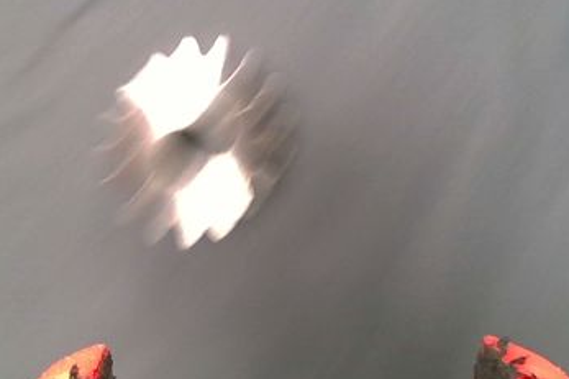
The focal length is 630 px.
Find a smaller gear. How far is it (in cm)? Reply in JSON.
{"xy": [199, 146], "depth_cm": 20.7}
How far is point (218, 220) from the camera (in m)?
0.21
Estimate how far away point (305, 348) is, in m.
0.23
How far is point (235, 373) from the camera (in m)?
0.23
